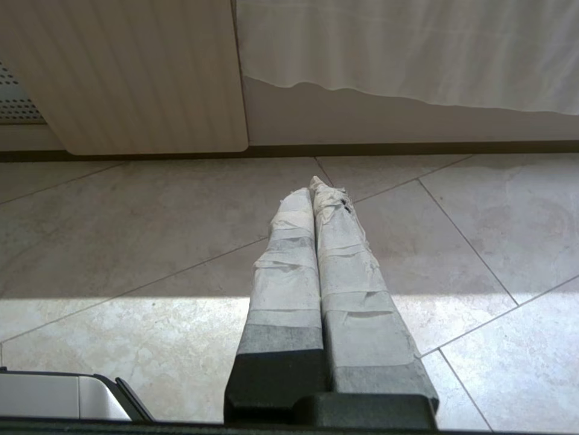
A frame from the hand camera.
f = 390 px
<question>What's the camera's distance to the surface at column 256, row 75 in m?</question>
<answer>0.70</answer>
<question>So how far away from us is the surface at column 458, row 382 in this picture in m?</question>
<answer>0.65</answer>
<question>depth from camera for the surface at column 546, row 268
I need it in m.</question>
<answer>0.76</answer>
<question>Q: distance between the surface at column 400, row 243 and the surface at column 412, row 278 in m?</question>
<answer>0.08</answer>
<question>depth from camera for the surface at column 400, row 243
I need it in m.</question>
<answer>0.79</answer>
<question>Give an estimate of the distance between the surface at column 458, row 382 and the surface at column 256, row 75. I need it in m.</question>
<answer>0.64</answer>
